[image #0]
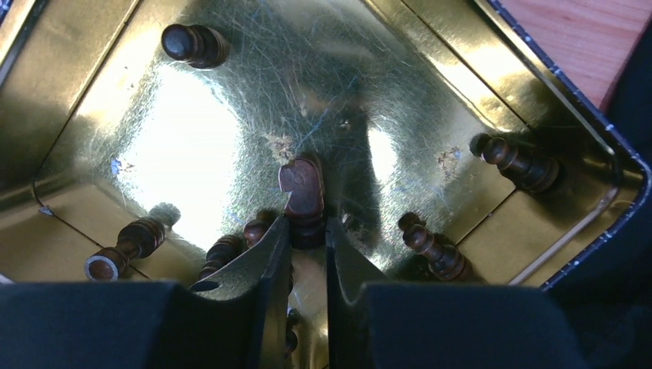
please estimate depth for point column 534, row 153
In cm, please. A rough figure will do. ~13 cm
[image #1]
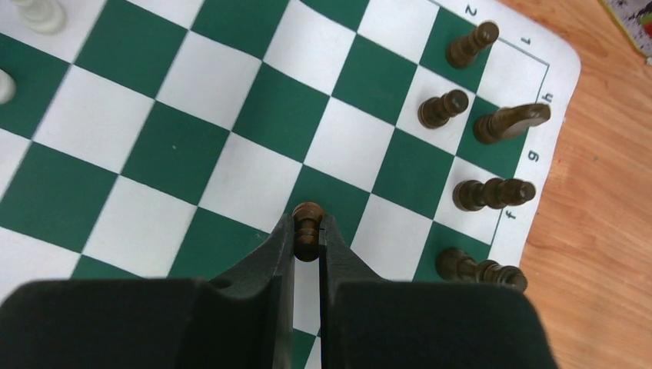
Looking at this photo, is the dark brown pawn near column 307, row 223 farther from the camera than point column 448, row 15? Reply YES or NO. NO
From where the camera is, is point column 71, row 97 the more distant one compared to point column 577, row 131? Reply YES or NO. NO
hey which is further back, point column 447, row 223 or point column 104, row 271 point column 447, row 223
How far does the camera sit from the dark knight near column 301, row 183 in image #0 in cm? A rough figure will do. ~13 cm
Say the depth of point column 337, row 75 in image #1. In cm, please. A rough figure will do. ~17 cm
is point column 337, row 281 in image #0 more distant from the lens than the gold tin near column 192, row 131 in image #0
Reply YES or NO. NO
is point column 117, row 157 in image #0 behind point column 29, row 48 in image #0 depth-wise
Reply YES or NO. YES
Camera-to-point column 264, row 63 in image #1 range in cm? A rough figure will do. ~16 cm
